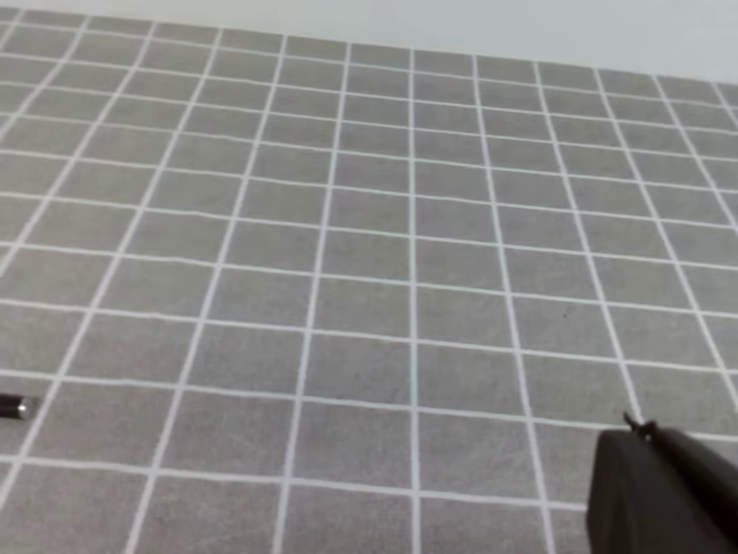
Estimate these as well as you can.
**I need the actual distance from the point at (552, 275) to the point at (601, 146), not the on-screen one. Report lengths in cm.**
~14.4cm

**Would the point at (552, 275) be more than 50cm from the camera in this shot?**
No.

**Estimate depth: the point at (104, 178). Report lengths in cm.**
About 37.6cm.

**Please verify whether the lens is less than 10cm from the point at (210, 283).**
No.

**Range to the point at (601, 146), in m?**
I'd estimate 0.470m.

